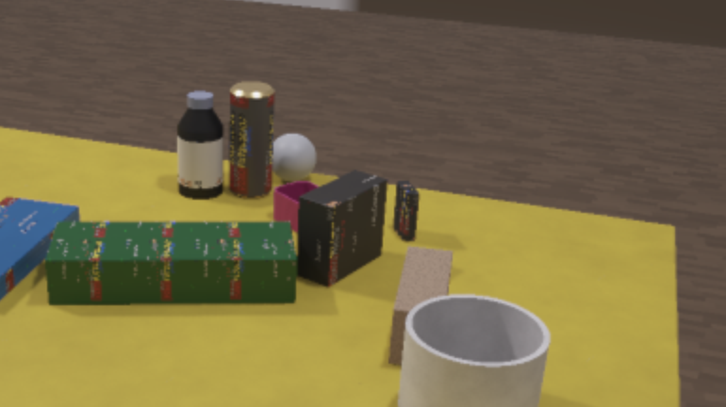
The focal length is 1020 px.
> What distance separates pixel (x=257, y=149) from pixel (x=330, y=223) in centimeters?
approx. 23.8 cm
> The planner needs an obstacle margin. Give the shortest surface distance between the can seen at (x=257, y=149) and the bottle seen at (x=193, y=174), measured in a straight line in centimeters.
approx. 0.8 cm
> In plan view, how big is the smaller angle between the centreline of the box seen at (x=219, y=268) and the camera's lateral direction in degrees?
approx. 8 deg
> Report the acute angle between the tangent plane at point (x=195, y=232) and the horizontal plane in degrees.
approx. 0 deg
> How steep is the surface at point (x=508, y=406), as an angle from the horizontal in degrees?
approx. 90 deg
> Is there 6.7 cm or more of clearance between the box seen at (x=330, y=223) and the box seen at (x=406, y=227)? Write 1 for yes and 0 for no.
0
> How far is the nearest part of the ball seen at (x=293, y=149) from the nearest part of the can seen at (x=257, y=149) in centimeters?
approx. 1.1 cm
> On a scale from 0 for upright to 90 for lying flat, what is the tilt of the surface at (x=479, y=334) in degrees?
approx. 0 deg
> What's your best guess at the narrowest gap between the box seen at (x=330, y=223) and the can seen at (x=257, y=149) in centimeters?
approx. 15.9 cm
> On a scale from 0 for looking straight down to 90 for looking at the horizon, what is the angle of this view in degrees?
approx. 67 deg
